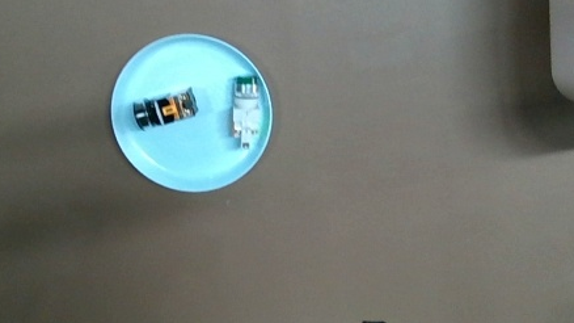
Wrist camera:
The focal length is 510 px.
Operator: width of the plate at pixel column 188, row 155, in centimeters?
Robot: 18.6 centimeters
